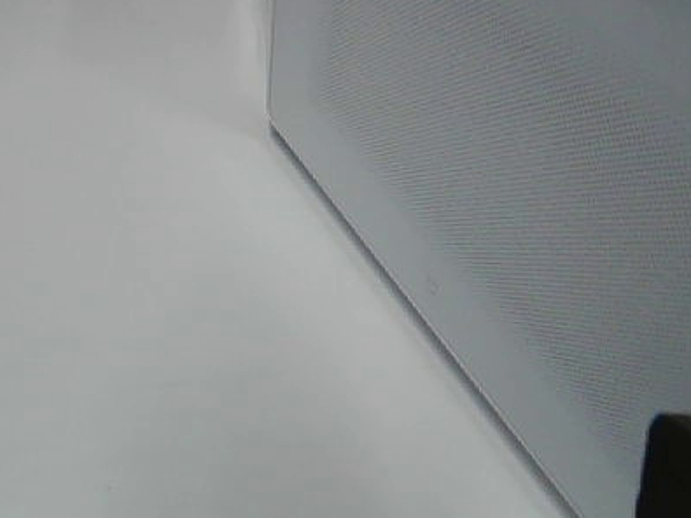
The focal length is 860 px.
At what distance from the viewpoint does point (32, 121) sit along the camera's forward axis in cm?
53.2

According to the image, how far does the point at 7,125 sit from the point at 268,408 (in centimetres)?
26.0

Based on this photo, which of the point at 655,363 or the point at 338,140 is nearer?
the point at 655,363

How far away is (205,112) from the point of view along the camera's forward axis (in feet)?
1.799

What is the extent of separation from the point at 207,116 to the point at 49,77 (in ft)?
0.364

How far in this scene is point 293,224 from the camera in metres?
0.490

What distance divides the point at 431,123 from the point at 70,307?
0.206m

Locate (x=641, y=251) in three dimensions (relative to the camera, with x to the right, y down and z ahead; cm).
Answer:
(10.0, -0.3, 30.0)

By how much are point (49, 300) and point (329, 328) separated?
0.146 m

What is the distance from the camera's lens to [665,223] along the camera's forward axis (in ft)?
0.941

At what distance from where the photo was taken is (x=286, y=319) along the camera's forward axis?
1.459 ft

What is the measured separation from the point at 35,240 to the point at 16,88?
0.138 metres

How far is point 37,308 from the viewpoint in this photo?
0.437 metres

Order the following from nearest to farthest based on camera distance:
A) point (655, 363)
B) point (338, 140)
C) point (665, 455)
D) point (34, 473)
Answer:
point (665, 455)
point (655, 363)
point (34, 473)
point (338, 140)

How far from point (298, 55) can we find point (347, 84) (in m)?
0.052

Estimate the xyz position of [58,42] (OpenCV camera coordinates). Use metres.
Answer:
(-0.197, -0.148, 0.586)

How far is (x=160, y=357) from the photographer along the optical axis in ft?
1.389

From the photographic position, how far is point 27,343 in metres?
0.422

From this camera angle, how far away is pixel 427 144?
1.287 feet

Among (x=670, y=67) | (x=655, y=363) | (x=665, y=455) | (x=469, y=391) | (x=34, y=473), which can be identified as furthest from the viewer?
(x=469, y=391)

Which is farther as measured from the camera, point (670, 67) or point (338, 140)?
point (338, 140)

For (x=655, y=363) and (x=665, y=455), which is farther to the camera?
(x=655, y=363)

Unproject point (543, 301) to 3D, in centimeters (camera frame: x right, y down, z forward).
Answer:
(8.0, 1.7, 35.7)
